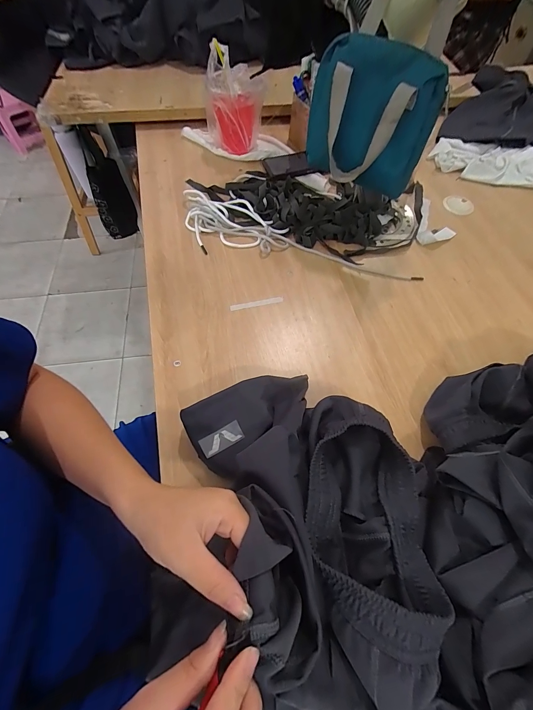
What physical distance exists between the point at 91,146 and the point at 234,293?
955 mm

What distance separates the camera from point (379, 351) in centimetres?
51.4

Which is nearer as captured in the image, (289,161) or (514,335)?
(514,335)

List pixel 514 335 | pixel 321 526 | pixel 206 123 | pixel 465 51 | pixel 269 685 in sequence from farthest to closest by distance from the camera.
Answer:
pixel 465 51 → pixel 206 123 → pixel 514 335 → pixel 321 526 → pixel 269 685

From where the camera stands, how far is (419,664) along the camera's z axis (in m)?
0.248

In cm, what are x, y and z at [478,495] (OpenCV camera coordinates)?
(23.8, 15.8, 34.1)

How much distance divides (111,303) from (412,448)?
1.508m

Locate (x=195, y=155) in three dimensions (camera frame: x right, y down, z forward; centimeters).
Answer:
(-18.2, -51.3, 78.5)

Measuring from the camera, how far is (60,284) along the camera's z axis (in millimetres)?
1616

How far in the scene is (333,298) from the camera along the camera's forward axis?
56.1 cm

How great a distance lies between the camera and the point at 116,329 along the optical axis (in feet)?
4.752

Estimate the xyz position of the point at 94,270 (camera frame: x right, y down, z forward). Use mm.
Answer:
(-922, -451, 1637)

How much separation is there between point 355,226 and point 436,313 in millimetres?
236

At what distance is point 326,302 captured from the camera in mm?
559

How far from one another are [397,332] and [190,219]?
47.9 cm

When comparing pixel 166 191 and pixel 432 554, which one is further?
pixel 166 191

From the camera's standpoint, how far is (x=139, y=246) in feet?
5.503

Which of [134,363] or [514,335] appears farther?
[134,363]

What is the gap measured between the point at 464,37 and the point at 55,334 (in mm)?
2017

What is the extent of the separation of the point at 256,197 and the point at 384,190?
0.253 metres

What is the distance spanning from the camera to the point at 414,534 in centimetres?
32.7

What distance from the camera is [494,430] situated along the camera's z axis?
394 mm

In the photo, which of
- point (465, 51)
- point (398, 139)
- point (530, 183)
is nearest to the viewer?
point (398, 139)
